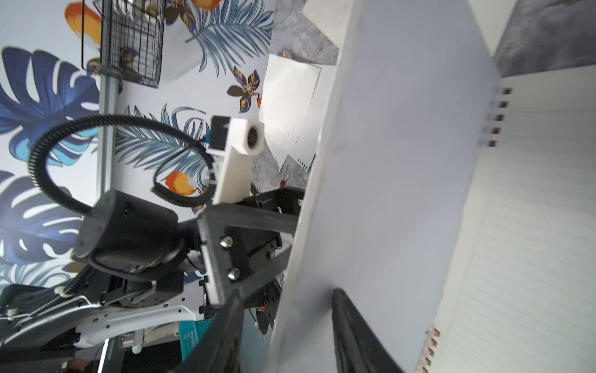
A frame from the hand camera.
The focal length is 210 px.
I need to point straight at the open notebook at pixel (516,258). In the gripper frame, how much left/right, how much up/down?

Move 16.8 cm to the right and 2.8 cm down.

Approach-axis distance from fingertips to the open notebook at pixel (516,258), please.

Approx. 5.4 cm.

